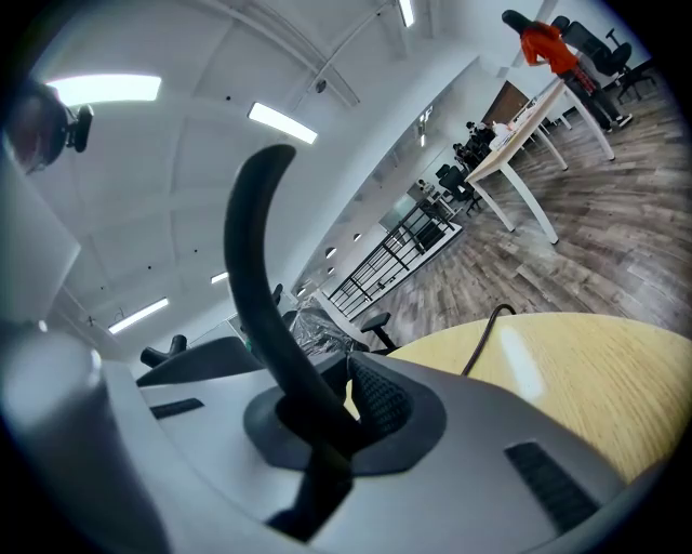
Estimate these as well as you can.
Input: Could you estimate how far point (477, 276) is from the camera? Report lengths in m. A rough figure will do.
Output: 1.39 meters.
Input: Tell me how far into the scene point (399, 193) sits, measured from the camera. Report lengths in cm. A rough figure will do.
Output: 452 centimeters.
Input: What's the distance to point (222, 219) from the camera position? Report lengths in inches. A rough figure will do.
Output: 116 inches.
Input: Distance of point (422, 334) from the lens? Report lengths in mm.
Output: 1470 millimeters.
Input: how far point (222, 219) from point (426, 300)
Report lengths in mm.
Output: 4144 millimeters.
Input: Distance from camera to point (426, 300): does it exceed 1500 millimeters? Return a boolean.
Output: True
